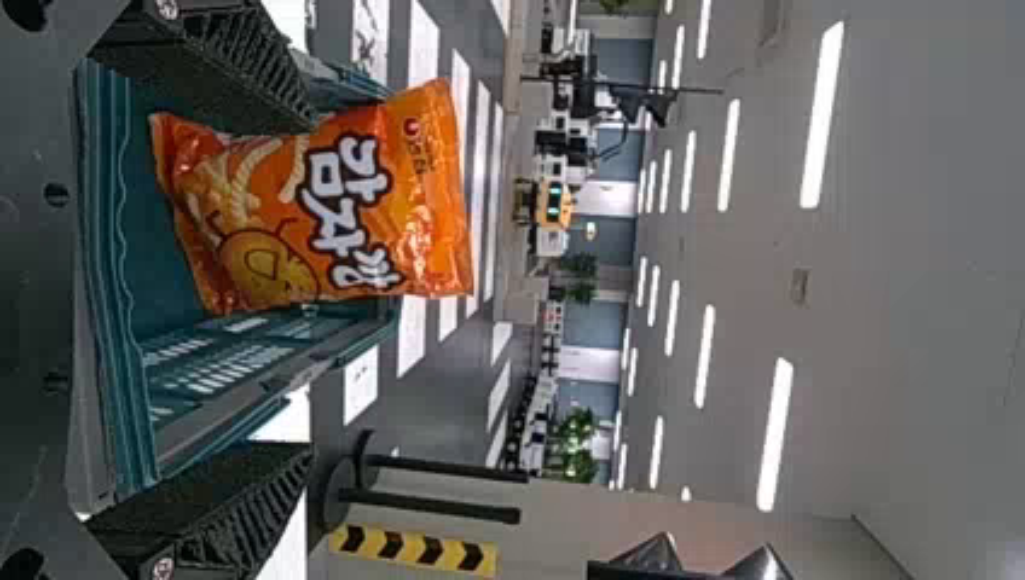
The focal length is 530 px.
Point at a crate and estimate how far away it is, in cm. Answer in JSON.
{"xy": [194, 375], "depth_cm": 31.3}
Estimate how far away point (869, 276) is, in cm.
293.7
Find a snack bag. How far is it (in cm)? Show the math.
Pixel: (322, 213)
Opposite edges: (174, 220), (460, 186)
Size in pixels = sqrt((460 - 174)**2 + (220 - 186)**2) = 288 px
Physical size ~ 21.9 cm
Distance from the camera = focal length * physical size / size in pixels = 530 * 21.9 / 288 = 40.3 cm
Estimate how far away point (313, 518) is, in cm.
229.3
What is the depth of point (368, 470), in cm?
279.6
